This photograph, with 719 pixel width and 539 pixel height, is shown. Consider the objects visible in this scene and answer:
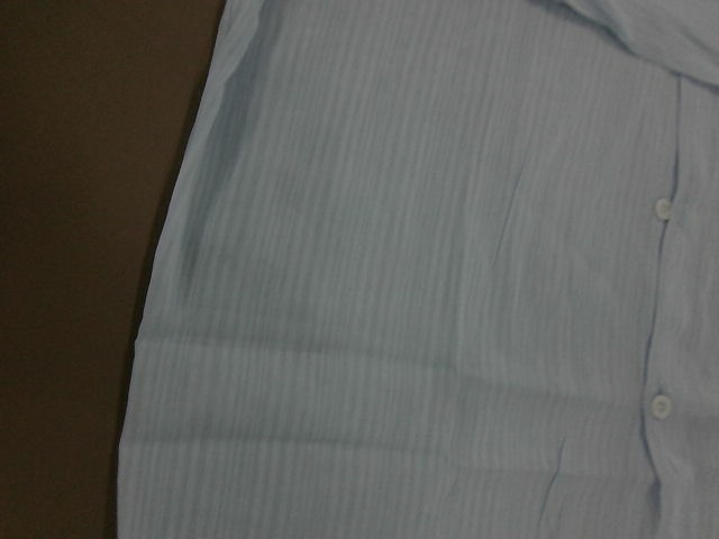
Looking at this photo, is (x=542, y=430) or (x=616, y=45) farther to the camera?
(x=616, y=45)

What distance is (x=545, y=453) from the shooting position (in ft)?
0.866

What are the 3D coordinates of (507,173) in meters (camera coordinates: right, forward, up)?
(0.075, 0.268, 0.051)

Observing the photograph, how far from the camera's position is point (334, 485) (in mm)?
237

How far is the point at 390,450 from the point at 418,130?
0.508ft

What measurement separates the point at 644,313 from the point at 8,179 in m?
0.312

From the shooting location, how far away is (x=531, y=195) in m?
0.271

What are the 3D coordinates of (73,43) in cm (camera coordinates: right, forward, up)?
(-12.2, 22.2, 9.8)

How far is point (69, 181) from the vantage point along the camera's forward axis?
21.9 centimetres

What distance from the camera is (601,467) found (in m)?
0.272

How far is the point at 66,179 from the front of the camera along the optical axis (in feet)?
0.717

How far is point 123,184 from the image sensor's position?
0.224 m

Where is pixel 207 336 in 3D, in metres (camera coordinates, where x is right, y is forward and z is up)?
(-0.066, 0.227, -0.028)

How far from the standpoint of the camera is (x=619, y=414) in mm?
276

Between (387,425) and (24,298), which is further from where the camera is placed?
(387,425)

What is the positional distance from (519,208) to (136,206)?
0.602 ft

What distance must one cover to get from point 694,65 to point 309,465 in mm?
307

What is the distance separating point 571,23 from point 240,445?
0.275 m

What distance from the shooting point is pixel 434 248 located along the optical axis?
256mm

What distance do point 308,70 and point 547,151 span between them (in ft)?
0.427

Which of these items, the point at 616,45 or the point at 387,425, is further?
the point at 616,45

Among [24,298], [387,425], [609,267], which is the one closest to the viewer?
[24,298]

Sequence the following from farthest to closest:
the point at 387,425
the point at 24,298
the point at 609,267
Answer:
the point at 609,267
the point at 387,425
the point at 24,298
